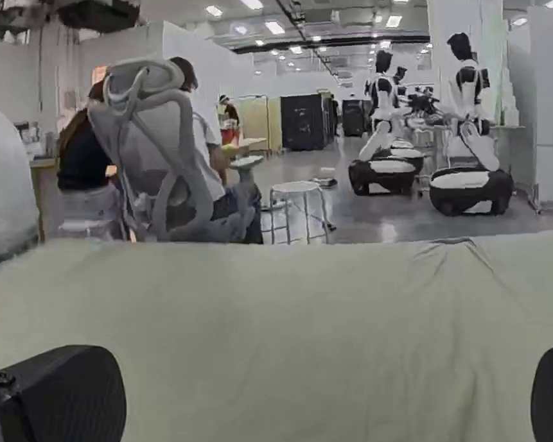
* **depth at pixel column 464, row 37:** 248cm.
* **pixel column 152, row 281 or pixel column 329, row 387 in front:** Pixel column 329, row 387.
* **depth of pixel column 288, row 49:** 735cm.
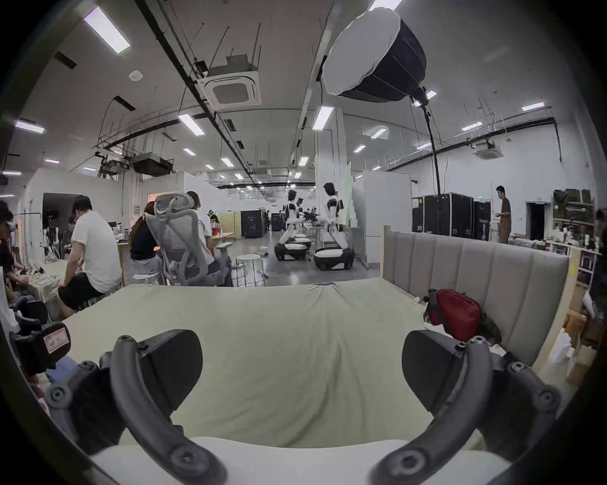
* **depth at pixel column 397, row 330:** 59cm.
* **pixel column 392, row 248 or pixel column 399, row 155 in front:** Pixel column 392, row 248.
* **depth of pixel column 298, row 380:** 40cm.
